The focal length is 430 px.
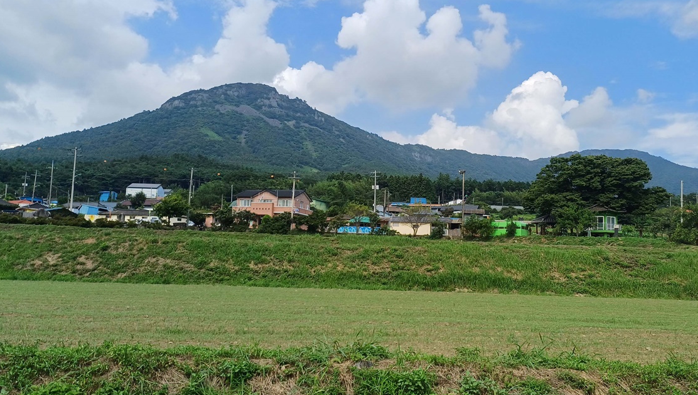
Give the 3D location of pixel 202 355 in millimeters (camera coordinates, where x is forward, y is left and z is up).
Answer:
(5468, 1833, -1990)

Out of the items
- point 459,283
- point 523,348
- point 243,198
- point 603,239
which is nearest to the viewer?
point 523,348

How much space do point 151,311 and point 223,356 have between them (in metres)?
6.47

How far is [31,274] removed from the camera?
19.8 m

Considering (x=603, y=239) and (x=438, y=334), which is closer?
(x=438, y=334)

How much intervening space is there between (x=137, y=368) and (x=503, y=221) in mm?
61634

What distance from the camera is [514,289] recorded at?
2015 centimetres

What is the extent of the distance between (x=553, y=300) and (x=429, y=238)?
796 inches

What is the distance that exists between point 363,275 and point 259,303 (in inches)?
340

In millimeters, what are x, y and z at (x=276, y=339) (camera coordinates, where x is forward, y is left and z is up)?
(8083, 1345, -2659)

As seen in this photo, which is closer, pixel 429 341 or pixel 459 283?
pixel 429 341

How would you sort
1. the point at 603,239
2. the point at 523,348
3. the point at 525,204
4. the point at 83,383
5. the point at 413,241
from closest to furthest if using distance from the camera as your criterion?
the point at 83,383, the point at 523,348, the point at 413,241, the point at 603,239, the point at 525,204

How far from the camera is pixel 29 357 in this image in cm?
536

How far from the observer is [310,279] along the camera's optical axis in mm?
20741

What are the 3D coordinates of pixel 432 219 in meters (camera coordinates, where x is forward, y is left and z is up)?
(53.66, -10.60, -2.83)

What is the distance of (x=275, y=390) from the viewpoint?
505 cm

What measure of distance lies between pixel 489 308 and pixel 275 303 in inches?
265

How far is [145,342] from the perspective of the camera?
7423mm

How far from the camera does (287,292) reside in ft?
55.7

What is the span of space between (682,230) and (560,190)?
56.3 feet

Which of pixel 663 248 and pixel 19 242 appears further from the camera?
pixel 663 248

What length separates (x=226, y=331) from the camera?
28.6 ft

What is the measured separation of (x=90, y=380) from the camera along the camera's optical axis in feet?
16.5
